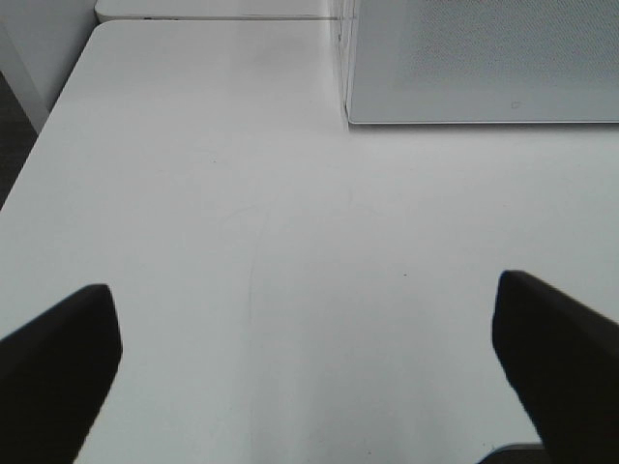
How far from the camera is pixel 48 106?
57.2 cm

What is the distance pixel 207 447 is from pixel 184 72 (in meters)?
0.45

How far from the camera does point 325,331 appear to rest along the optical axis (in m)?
0.38

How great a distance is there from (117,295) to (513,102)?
438 mm

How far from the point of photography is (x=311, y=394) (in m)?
0.35

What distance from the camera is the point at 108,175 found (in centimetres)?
49.7

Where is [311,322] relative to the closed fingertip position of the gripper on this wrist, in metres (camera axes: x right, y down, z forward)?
(0.004, 0.059, 0.268)

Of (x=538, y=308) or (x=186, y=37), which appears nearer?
(x=538, y=308)

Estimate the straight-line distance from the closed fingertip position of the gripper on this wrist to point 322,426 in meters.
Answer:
0.25

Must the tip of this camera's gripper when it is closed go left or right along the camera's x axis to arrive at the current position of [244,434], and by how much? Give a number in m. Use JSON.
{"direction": "left", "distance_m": 0.044}

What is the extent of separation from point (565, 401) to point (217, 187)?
42.1 centimetres

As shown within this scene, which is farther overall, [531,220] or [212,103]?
[212,103]

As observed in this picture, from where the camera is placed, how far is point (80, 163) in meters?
0.51

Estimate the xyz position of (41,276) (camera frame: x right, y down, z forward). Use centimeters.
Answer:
(-23.0, 5.7, 41.6)

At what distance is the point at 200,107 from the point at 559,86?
39.5 cm

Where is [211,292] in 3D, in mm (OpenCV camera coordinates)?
(-82, 69, 406)

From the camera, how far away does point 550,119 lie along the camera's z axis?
1.752 feet

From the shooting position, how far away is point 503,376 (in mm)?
362

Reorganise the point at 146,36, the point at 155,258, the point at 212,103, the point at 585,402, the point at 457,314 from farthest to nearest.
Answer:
the point at 146,36 > the point at 212,103 > the point at 155,258 > the point at 457,314 > the point at 585,402

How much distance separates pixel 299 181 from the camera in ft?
1.62

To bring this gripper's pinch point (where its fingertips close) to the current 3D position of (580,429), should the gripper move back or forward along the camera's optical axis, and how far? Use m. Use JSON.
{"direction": "back", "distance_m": 0.031}

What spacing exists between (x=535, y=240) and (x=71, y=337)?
431 mm

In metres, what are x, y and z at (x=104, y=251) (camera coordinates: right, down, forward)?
(-0.183, 0.037, 0.434)

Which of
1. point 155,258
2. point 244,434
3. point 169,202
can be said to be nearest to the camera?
point 244,434

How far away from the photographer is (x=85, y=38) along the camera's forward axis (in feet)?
2.21

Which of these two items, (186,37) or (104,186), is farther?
(186,37)

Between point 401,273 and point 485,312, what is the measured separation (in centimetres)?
7.4
